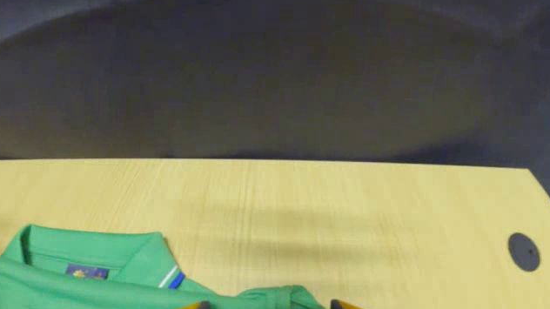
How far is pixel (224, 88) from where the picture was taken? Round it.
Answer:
23 cm
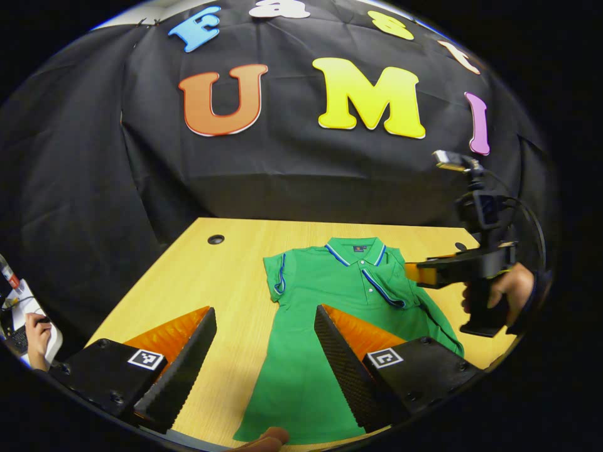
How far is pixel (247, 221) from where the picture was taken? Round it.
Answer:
66 cm
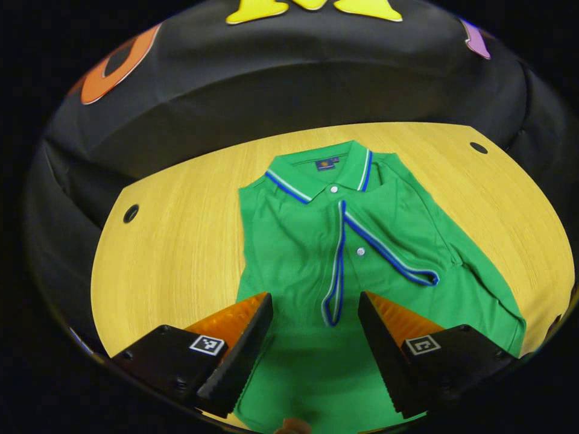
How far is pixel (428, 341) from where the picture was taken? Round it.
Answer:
5 cm
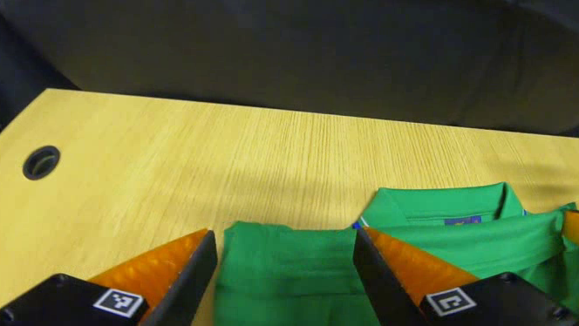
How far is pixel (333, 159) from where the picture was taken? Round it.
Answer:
23 cm
